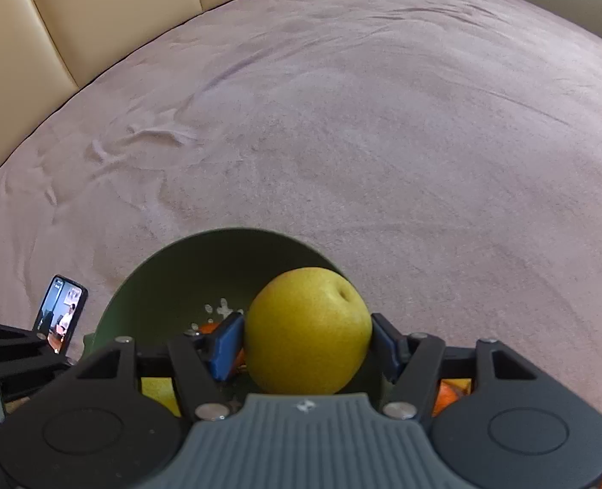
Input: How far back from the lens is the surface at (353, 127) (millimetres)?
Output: Approximately 377 mm
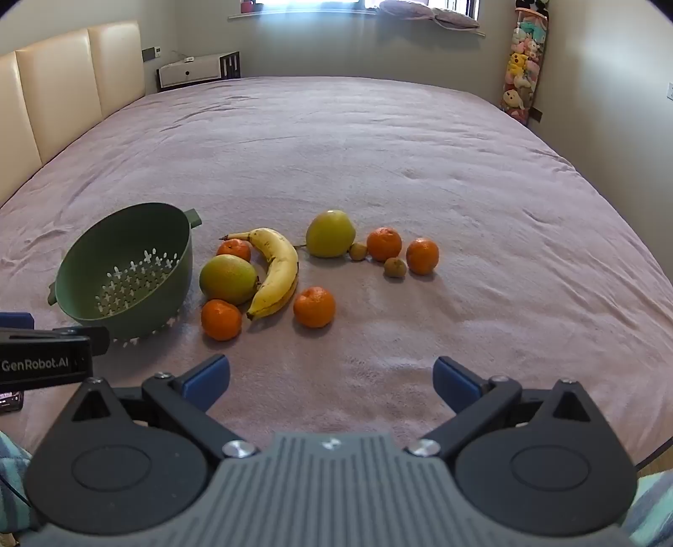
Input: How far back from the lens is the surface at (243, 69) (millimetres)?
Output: Approximately 1898 mm
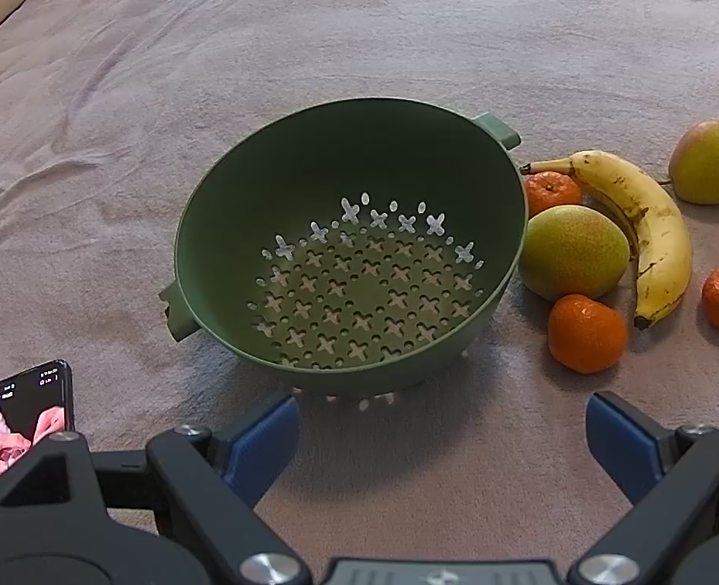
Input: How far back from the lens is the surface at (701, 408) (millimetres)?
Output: Approximately 278 mm
